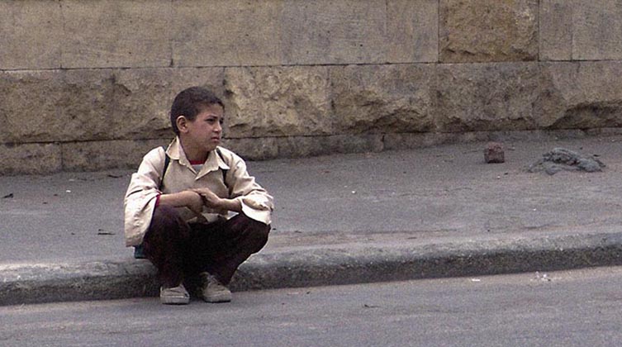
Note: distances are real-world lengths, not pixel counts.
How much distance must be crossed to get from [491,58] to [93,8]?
3.40 meters

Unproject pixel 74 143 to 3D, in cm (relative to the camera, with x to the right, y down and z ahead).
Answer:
(-164, -21, 1661)

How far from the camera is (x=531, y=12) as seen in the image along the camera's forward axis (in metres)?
18.1

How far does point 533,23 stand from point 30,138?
4.13 m

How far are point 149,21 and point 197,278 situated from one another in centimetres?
593

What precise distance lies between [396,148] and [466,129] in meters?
0.62

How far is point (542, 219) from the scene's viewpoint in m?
13.2

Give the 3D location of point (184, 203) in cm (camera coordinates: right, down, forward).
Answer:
(-54, 13, 1016)

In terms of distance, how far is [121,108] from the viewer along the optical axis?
653 inches

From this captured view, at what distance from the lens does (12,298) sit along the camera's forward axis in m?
10.5

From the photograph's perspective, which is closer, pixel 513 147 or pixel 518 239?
pixel 518 239

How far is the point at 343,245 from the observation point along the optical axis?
38.7ft

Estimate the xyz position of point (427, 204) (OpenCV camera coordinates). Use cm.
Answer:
(69, 18, 1420)

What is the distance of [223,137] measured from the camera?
17078mm

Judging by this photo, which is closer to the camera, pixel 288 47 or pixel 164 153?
pixel 164 153

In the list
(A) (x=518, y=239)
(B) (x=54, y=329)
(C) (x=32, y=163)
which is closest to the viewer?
(B) (x=54, y=329)

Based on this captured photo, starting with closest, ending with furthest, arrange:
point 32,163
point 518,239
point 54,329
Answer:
1. point 54,329
2. point 518,239
3. point 32,163

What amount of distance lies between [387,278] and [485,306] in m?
1.23

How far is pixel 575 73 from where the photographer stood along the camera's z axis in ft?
60.8

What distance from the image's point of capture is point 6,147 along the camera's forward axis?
1637 cm

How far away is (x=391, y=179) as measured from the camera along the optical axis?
16.0m

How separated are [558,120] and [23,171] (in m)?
4.54

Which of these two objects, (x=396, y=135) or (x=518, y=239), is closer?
(x=518, y=239)
